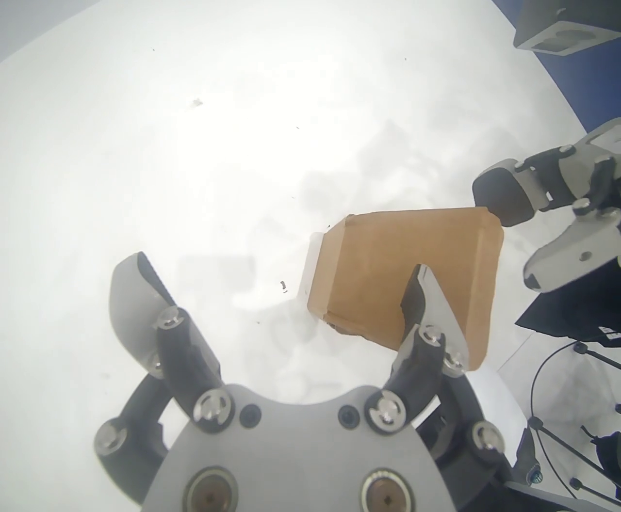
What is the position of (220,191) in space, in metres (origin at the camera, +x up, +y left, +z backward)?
(0.065, 0.082, -0.232)

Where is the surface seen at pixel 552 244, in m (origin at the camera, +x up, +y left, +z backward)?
(0.006, -0.134, -0.115)

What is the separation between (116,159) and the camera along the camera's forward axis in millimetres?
220

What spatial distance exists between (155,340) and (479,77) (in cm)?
44.8

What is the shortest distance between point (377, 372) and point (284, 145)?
10.16 inches

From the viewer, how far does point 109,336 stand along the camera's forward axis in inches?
8.18

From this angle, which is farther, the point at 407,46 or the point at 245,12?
the point at 407,46

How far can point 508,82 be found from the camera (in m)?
0.30

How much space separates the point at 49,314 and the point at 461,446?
316 millimetres

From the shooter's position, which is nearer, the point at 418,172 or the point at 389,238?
the point at 389,238

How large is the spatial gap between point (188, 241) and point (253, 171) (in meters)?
0.10

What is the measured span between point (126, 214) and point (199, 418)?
0.23 meters

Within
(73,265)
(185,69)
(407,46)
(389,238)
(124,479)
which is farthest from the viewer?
(407,46)

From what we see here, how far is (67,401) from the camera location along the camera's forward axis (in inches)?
7.76

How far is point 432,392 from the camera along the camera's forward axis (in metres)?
0.07

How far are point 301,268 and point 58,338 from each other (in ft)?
0.78

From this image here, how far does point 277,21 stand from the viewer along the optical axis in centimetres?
25.4

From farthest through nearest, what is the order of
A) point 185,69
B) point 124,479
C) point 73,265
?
point 185,69, point 73,265, point 124,479

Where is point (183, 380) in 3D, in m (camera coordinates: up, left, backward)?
(-0.036, 0.034, -0.065)

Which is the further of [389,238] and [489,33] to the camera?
[489,33]

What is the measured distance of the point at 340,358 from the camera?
23.5 cm

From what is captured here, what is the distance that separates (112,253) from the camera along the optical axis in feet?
0.70

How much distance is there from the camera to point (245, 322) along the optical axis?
0.739 feet
